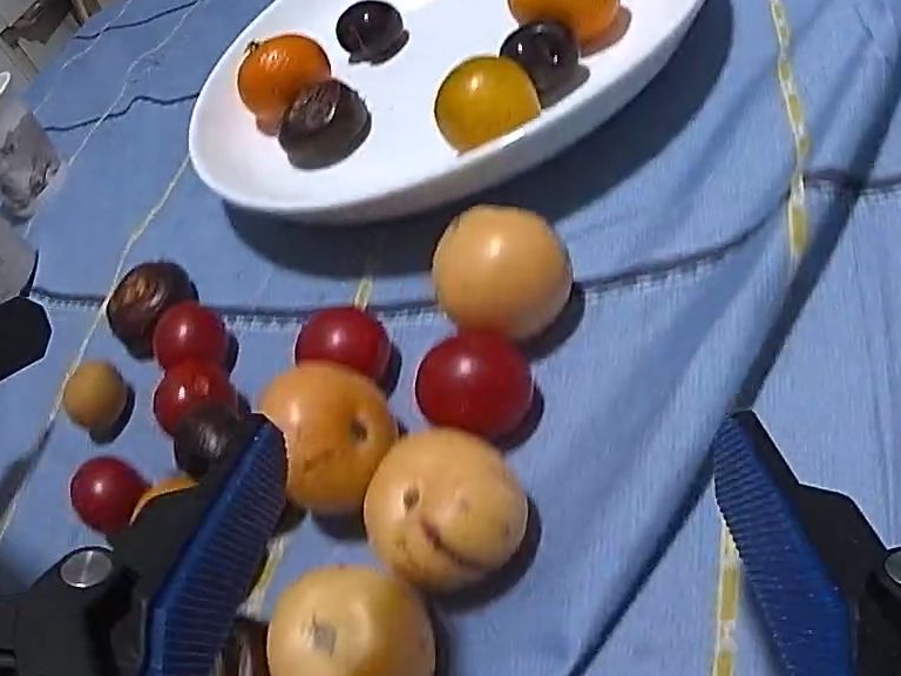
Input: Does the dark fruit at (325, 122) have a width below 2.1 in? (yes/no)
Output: Yes.
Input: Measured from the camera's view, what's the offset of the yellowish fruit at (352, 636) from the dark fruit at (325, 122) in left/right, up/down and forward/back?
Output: 1.6 in right / 5.4 in down / 6.1 in back.
